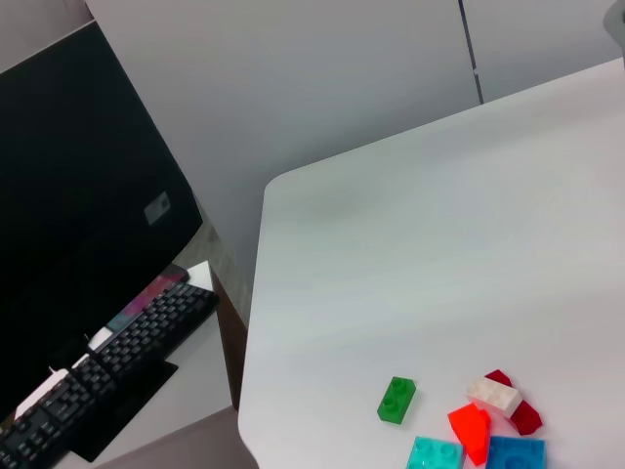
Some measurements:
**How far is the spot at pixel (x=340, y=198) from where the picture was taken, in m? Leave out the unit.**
0.670

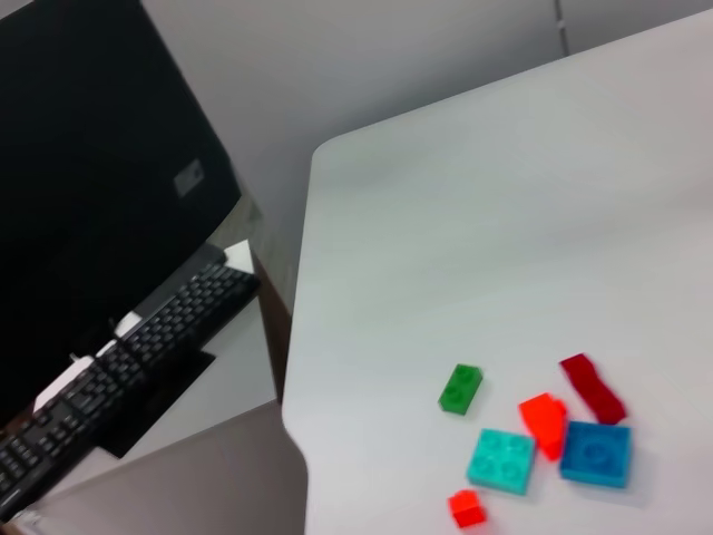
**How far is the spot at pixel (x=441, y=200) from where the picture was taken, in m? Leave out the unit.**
0.589

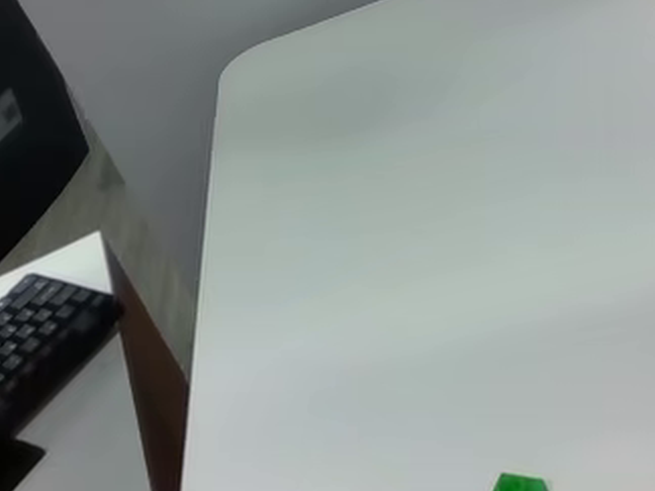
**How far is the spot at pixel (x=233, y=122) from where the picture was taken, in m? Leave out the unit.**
0.693

